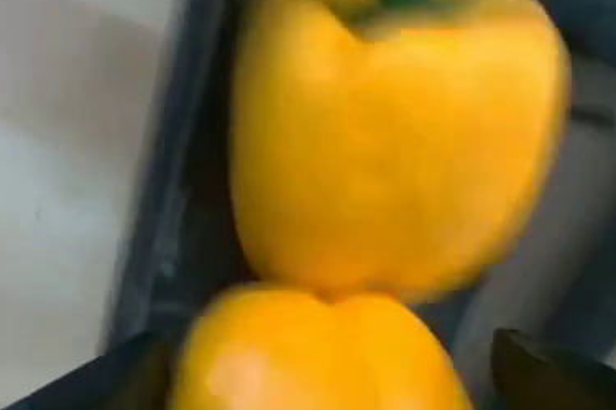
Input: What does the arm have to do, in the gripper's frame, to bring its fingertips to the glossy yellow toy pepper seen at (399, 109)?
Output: Right: 0.4 in, up: 1.9 in, forward: 0.3 in.
